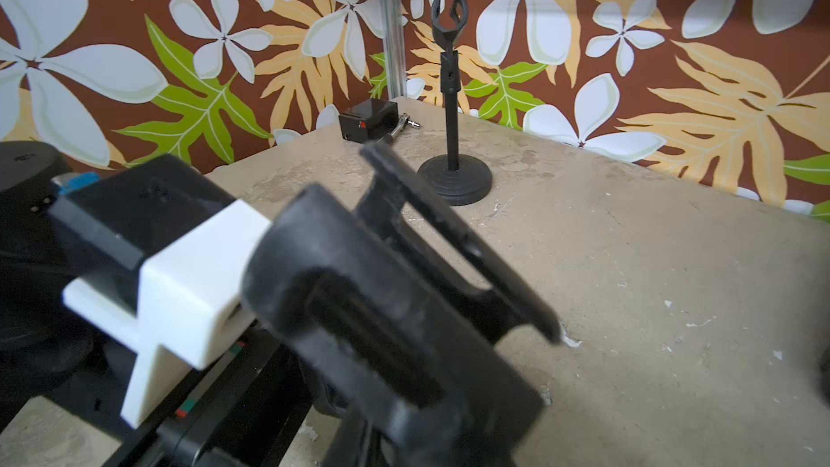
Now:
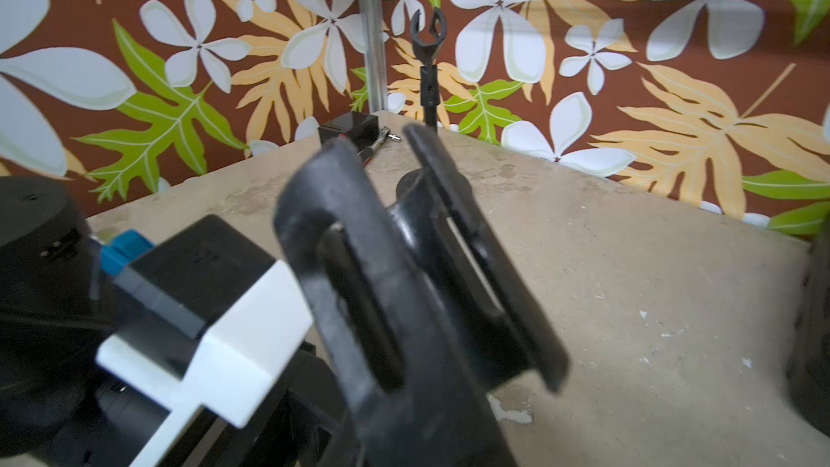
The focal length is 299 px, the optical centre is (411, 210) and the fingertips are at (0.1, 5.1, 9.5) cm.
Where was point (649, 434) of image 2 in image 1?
[669, 421]
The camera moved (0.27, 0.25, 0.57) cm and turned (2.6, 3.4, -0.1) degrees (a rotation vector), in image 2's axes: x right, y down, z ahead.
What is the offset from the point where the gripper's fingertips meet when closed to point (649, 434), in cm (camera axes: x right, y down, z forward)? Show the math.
Match in image 1: (669, 421)
Lens distortion: small
With the camera's turn undone = (669, 421) rotated by (-2.6, -3.4, 0.1) degrees = (647, 432)
Shift in x = 647 − 649 = -2 px, too small to triangulate
Estimated depth ≈ 20.7 cm
Right of the camera ≈ 16.5 cm
Down from the camera ≈ 14.5 cm
From the fingertips = (right, down, depth) − fingertips = (16.5, 14.5, 20.7) − (0.1, 5.1, 9.5) = (16.4, 9.4, 11.2) cm
Between the fingers? no
